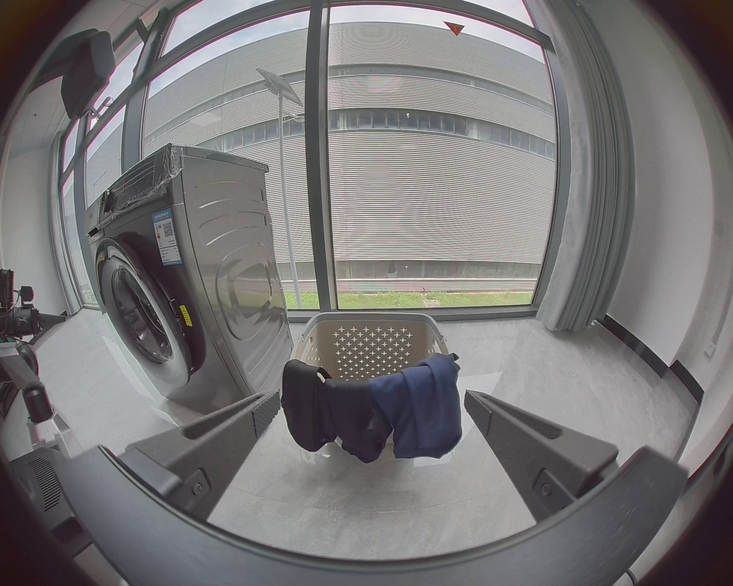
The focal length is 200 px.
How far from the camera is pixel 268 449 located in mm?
502

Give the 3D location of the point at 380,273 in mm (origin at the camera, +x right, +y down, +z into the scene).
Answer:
(78, -112, 1169)

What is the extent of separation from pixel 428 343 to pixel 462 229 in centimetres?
78.3

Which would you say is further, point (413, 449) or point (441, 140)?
point (441, 140)

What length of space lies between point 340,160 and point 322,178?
188mm

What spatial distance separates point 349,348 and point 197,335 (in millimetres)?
461

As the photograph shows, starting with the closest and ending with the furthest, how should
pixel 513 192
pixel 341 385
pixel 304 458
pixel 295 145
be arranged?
pixel 341 385, pixel 304 458, pixel 295 145, pixel 513 192

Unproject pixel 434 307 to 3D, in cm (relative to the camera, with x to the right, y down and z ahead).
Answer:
(43.7, 9.8, 125.8)

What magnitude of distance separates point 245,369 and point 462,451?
2.327ft

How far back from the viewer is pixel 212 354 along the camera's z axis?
39.8cm

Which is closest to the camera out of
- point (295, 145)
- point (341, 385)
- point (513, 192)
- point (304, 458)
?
point (341, 385)

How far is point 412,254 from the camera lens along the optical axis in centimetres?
111.8

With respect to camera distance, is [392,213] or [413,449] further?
[392,213]

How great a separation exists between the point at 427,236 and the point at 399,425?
95.4cm

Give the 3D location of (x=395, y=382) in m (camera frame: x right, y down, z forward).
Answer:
(0.058, 0.185, 0.385)

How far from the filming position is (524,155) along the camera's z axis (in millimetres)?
839

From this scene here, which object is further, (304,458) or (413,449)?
(304,458)

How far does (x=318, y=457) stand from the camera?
498 millimetres

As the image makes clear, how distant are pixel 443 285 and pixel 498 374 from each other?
0.611m

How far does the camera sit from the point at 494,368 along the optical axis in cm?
80.7

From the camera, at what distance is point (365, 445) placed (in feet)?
1.373

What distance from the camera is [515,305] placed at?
1248 millimetres

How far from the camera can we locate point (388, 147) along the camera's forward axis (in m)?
0.871
